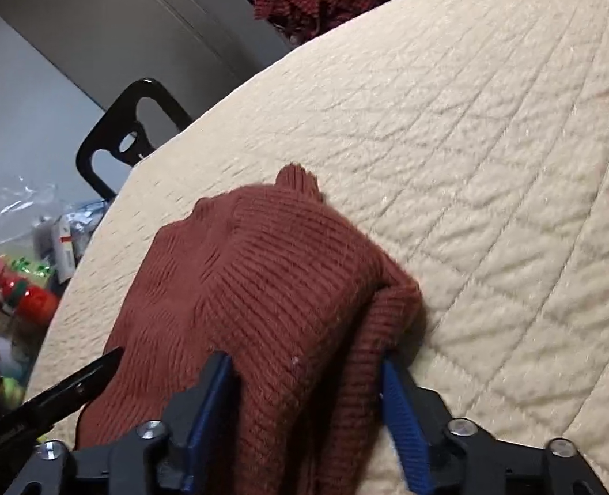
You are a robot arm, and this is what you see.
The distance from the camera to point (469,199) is 13.8 centimetres.
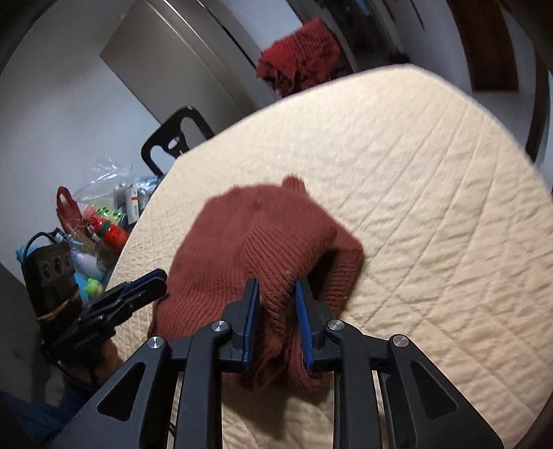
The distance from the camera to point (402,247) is 13.5 centimetres.
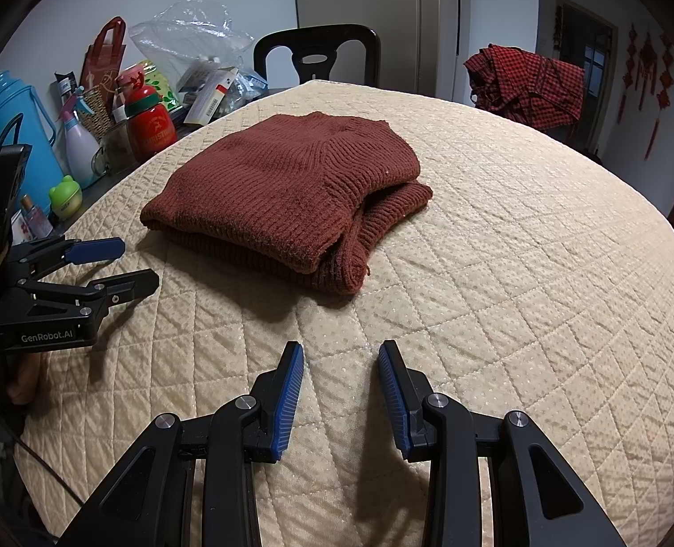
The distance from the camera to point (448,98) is 98.3 centimetres.
